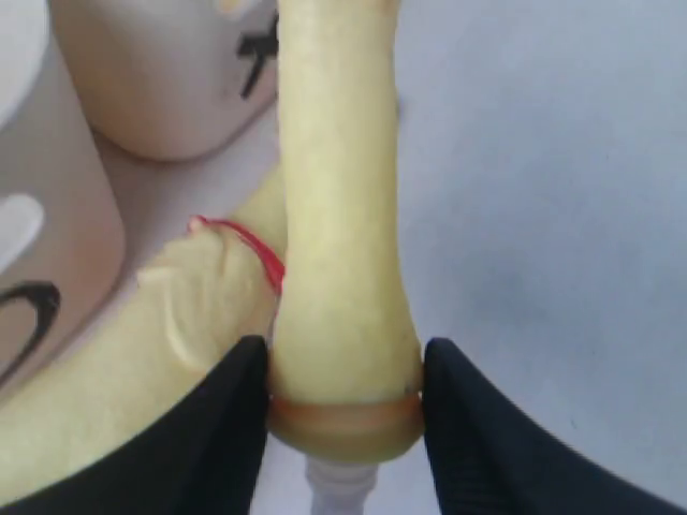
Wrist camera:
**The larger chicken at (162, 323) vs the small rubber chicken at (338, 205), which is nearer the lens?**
the small rubber chicken

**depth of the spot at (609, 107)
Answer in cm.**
37.7 cm

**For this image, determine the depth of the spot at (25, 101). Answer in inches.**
5.8 in

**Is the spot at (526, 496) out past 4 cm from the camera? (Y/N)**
Y

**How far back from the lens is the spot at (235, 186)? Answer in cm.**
30.8 cm

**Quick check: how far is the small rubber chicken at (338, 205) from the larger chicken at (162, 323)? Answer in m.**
0.106 m

